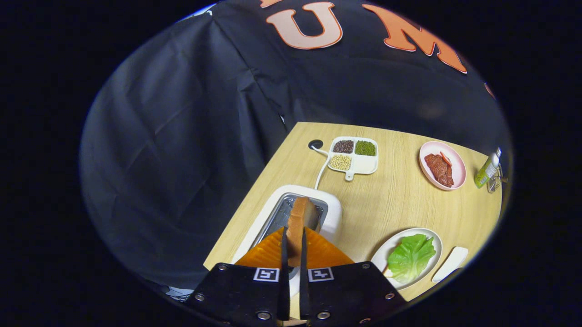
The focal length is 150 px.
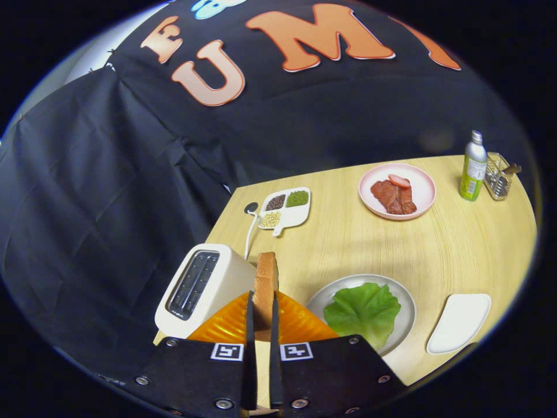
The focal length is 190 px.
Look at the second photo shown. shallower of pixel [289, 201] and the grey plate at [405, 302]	grey plate at [405, 302]
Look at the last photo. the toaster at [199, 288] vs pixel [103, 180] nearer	toaster at [199, 288]
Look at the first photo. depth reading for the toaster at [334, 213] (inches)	7.6
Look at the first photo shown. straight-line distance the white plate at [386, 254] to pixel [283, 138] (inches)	36.3
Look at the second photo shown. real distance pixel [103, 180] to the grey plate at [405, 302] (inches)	43.1
